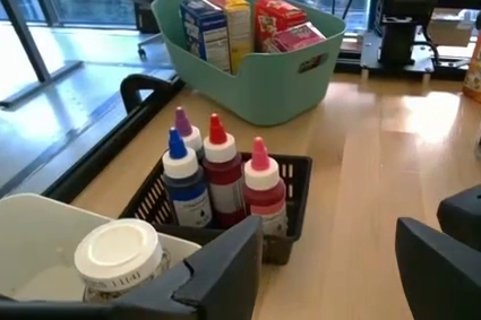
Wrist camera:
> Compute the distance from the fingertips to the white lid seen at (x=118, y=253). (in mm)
Roughly 141 millimetres.
